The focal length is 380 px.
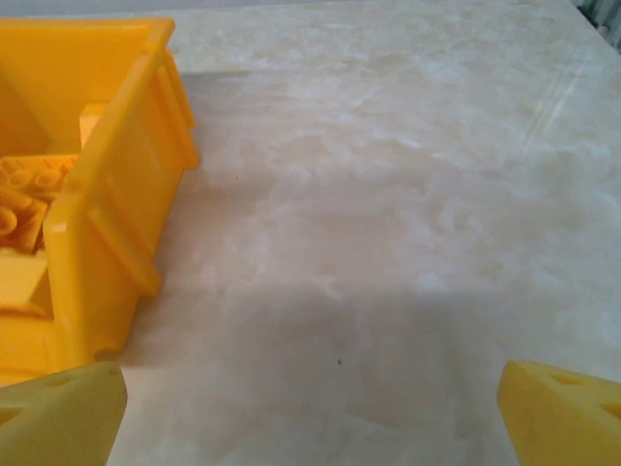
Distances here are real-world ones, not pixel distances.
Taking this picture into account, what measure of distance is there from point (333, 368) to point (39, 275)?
4.87 inches

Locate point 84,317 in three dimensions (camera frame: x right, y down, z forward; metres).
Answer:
(-0.079, 0.028, 0.132)

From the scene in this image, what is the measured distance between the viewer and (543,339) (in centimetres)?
17.2

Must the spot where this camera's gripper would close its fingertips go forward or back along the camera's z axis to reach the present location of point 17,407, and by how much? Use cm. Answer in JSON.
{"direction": "back", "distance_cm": 2.4}

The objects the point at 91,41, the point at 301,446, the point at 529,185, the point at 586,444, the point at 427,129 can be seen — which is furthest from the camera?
the point at 427,129

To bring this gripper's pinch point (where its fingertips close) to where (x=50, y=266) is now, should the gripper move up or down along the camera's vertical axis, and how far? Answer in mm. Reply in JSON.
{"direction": "up", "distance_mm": 26}

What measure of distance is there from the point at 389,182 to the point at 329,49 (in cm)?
16.1

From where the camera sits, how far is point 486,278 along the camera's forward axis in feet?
0.626

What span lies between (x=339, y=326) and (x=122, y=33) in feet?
0.620

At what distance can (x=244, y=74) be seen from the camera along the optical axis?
30.8 centimetres

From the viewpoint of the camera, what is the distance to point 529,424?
83 mm

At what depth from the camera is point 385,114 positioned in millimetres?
271

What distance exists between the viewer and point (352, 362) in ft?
0.555

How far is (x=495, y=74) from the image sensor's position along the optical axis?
29.6 centimetres

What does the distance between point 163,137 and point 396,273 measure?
0.143 m

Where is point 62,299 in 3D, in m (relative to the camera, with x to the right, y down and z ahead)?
(-0.083, 0.021, 0.127)

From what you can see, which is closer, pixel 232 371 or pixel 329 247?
pixel 232 371

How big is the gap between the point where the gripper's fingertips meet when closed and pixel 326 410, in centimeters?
7.5

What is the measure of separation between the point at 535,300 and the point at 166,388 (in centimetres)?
17.6

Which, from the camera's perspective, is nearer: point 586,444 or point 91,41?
point 586,444

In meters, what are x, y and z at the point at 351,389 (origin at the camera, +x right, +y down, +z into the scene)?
(0.018, 0.065, 0.162)

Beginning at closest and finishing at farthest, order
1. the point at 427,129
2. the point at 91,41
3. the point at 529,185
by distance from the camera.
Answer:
the point at 91,41 < the point at 529,185 < the point at 427,129

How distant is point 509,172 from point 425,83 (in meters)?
0.104

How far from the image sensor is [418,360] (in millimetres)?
168

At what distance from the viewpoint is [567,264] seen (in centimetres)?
19.4

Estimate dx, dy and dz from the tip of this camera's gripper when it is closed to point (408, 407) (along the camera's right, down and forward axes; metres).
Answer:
(0.040, 0.035, 0.064)
